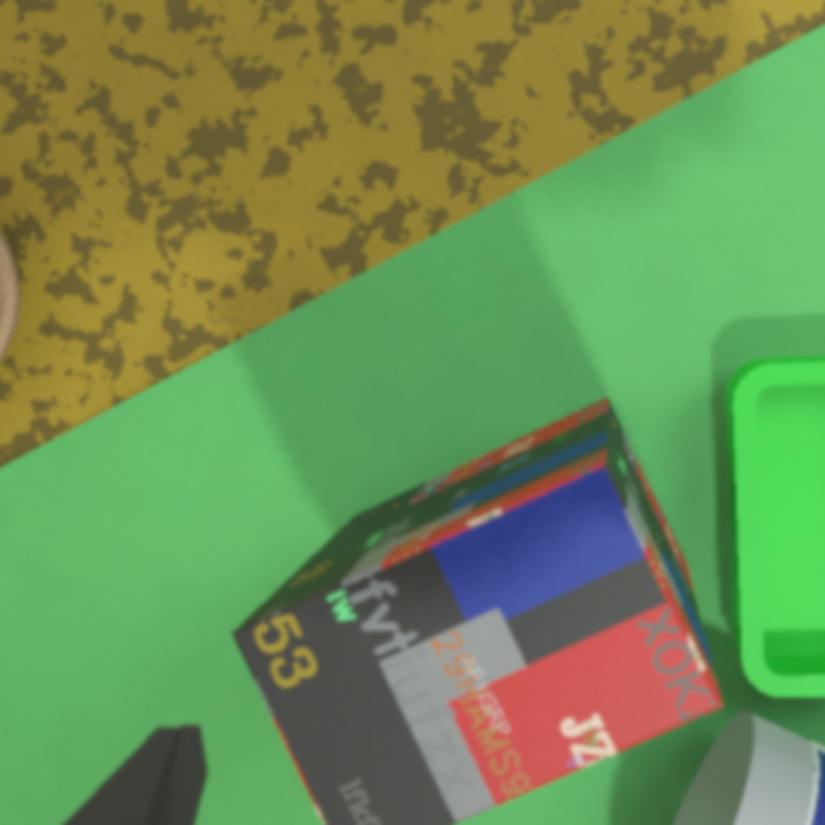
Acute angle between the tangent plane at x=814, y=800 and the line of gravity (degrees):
36°
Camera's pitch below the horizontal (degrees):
80°
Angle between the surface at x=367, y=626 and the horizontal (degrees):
0°
